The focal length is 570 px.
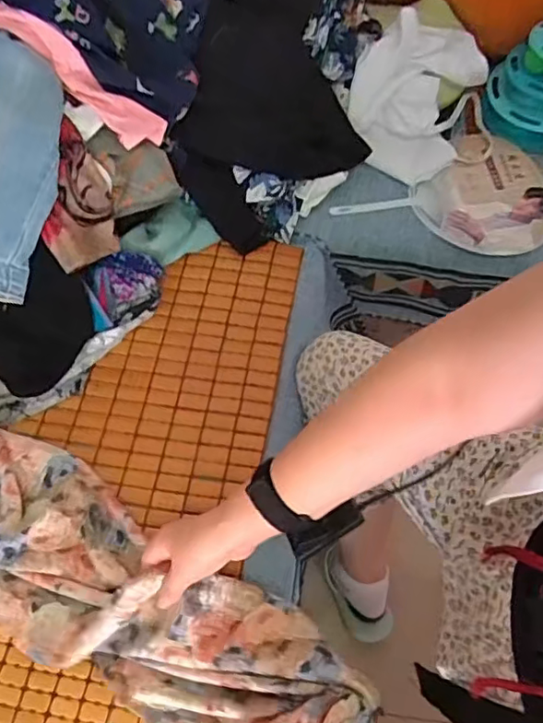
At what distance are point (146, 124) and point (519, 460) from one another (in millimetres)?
593

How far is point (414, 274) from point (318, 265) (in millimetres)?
158

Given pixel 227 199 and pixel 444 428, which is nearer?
pixel 444 428

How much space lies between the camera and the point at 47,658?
0.54 meters

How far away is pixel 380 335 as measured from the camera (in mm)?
1009

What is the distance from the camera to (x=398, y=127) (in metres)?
0.94

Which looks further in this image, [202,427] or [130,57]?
[130,57]

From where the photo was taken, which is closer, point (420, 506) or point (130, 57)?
point (420, 506)

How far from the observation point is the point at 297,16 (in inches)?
35.38

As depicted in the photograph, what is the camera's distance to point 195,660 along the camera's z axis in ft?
1.68

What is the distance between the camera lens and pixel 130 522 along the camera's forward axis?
621 millimetres

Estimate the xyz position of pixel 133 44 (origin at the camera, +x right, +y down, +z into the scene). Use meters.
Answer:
(-0.172, -0.395, 0.788)

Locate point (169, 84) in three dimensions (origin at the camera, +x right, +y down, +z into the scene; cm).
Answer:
(-12.7, -34.7, 78.2)

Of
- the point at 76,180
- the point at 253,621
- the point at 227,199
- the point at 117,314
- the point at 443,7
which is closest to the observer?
the point at 253,621

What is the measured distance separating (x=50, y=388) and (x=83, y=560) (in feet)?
0.75

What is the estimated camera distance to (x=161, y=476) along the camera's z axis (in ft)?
2.20

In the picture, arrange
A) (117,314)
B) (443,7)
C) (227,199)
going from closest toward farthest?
(117,314), (227,199), (443,7)

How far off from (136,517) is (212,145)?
511 millimetres

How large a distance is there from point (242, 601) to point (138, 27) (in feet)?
2.36

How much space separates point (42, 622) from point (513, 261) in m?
0.77

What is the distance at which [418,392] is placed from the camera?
37.6cm

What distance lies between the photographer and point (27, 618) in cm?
57.8

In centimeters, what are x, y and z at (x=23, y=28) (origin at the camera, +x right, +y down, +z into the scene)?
(-28.3, -37.9, 72.8)
